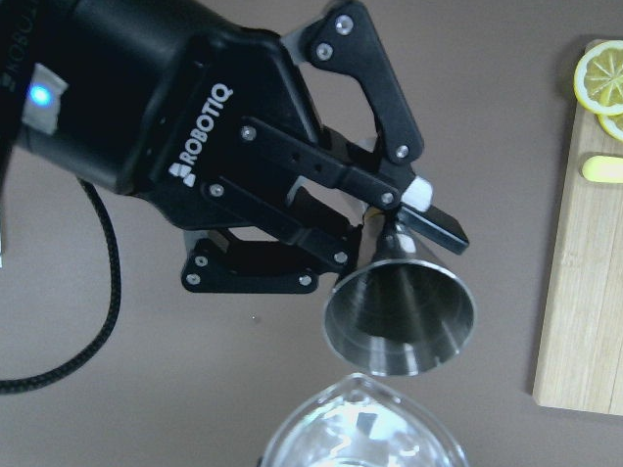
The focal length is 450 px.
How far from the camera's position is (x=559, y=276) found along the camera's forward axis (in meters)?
0.408

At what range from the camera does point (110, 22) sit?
0.419 ft

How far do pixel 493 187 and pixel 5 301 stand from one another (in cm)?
53.7

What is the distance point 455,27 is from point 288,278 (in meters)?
0.321

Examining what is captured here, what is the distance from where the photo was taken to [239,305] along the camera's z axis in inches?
18.68

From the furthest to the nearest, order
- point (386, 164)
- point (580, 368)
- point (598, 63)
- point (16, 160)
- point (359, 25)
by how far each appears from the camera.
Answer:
1. point (16, 160)
2. point (580, 368)
3. point (598, 63)
4. point (386, 164)
5. point (359, 25)

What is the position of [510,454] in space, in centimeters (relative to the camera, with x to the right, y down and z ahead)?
(20.2, 22.5, 45.9)

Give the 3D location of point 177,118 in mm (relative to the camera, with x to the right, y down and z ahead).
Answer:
(-45, -39, 153)

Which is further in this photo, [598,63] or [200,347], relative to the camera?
[200,347]

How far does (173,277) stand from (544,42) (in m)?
0.417

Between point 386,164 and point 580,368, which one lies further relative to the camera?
point 580,368

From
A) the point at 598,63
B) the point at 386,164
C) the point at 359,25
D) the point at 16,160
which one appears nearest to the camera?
the point at 359,25

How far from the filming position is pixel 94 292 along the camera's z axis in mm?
496

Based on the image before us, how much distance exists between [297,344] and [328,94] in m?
0.253

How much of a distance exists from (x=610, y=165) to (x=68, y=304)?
0.552m

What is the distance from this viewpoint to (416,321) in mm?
159

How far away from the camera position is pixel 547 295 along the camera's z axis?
42.7cm

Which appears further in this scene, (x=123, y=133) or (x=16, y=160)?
(x=16, y=160)

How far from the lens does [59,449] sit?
53.8 cm

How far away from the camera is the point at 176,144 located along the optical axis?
0.160 metres

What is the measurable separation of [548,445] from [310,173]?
17.39 inches

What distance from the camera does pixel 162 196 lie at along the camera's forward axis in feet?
0.563

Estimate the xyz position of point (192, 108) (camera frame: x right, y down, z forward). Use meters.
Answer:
(-0.040, -0.042, 0.153)
